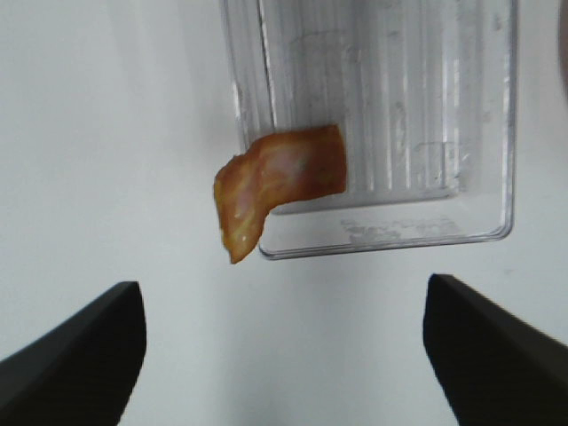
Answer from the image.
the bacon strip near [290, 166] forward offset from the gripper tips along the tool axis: 145 mm
